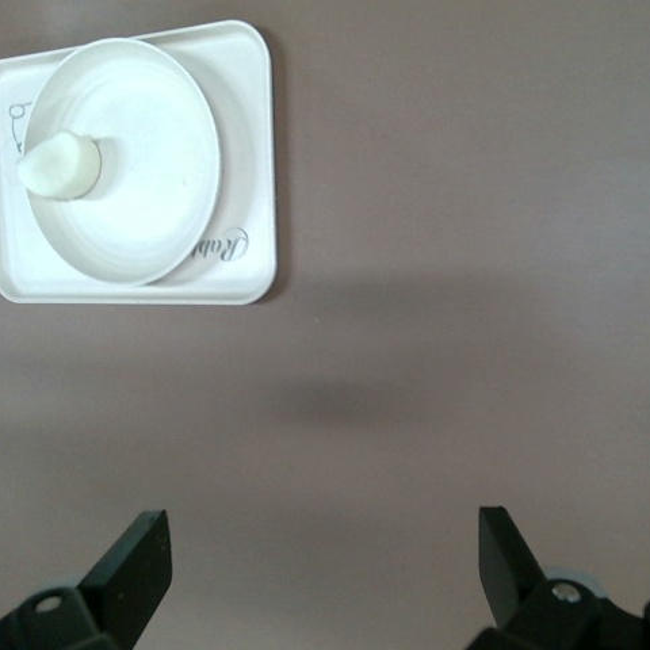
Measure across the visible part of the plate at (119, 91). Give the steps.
True size ~ 19.8 cm
Opposite edges: (121, 39), (121, 283)
Size in the image = 283 - 39 = 244 px
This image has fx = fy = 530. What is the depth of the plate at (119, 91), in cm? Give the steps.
Depth = focal length * true size / size in the image = 530 * 19.8 / 244 = 43.0 cm
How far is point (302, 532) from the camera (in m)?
0.451
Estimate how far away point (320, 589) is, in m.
0.454
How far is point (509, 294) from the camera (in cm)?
37.4
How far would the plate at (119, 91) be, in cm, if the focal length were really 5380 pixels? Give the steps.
Depth = focal length * true size / size in the image = 5380 * 19.8 / 244 = 436.6 cm
